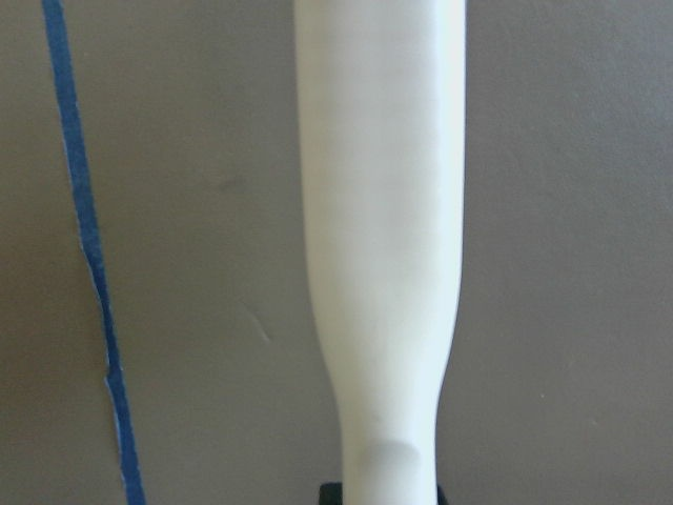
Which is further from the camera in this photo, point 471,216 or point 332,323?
point 471,216

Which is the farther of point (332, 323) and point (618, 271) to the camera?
point (618, 271)

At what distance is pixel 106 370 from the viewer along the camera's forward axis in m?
0.24

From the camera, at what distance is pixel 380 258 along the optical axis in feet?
0.34

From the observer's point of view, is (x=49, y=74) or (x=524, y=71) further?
(x=49, y=74)

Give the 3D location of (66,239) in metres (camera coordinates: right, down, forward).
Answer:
(-0.130, -0.006, 0.233)

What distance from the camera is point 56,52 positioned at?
0.22m

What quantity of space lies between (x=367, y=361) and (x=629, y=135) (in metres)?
0.16

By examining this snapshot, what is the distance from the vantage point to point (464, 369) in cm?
22.2

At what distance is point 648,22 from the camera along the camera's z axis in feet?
0.64

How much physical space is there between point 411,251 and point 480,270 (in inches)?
4.70

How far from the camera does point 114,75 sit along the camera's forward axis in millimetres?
219

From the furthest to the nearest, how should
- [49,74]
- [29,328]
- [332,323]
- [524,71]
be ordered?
[29,328] > [49,74] > [524,71] > [332,323]

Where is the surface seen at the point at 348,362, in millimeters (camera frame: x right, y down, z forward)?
(2, 25, 110)

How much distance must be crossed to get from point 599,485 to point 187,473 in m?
0.20

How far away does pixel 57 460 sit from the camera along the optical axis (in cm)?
25.2

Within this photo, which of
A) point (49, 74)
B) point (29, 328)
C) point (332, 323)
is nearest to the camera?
point (332, 323)

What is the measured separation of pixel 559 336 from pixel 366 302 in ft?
0.48

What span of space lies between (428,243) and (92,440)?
225mm

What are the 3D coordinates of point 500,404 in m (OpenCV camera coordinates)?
(0.074, 0.070, 0.223)

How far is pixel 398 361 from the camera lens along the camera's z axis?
107mm

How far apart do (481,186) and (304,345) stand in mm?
108

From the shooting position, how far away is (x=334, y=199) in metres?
0.11
